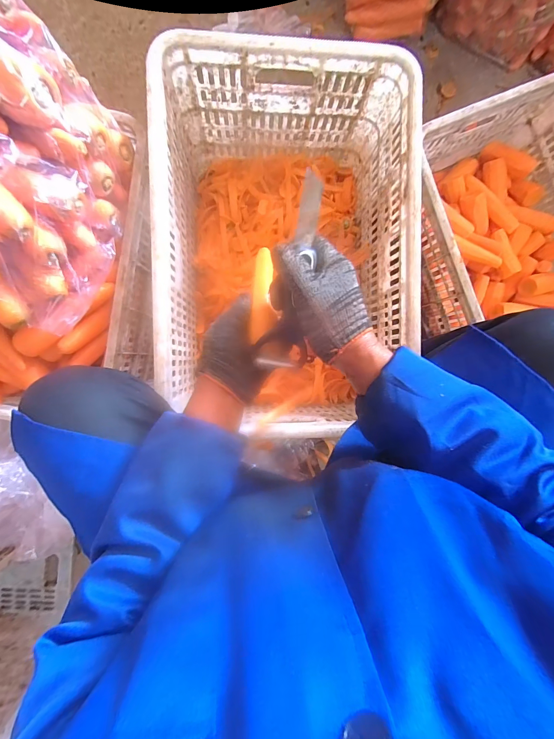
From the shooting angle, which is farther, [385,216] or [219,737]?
[385,216]

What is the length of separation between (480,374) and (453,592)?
11.39 inches

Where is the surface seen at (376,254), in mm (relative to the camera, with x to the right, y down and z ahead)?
(201, -232, 636)

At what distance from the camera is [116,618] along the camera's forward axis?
25.7cm

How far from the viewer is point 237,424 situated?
1.169ft

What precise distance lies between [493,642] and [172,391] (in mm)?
467

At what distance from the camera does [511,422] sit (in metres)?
0.287

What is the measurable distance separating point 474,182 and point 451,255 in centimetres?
26.7

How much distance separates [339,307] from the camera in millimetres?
297

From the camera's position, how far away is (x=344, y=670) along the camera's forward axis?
0.497 ft

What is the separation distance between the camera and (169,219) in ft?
1.698

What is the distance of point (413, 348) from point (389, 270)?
0.521ft

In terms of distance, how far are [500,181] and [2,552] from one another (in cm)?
126.6

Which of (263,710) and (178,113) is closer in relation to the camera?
(263,710)

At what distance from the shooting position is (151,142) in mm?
481

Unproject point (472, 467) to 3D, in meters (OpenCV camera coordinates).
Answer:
(0.173, 0.087, 0.280)

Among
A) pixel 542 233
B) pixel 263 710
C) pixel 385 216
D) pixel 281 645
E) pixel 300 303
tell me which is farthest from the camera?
pixel 542 233

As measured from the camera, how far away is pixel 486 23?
0.720 meters

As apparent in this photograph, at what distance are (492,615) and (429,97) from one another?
1135 millimetres

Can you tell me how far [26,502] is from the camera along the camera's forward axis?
533 mm

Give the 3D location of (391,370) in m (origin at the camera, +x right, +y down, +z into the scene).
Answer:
(0.109, 0.001, 0.299)

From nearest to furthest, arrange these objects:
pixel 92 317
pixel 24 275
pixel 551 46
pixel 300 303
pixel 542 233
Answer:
pixel 300 303 → pixel 24 275 → pixel 92 317 → pixel 542 233 → pixel 551 46
